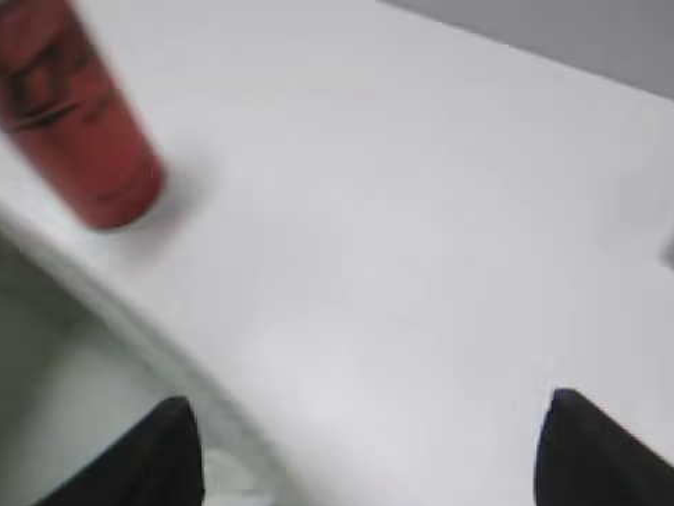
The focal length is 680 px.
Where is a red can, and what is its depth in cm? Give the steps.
Pixel: (64, 111)
Opposite edges: (5, 134), (99, 54)
Apparent size = √((99 - 5)² + (134 - 54)²) = 123 px
Actual size ≈ 4.6 cm
Distance from the camera = focal length × actual size / apparent size = 680 × 4.6 / 123 = 25.4 cm
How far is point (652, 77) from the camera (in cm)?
35.2
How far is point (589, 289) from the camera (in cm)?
31.0
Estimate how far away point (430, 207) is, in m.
0.339
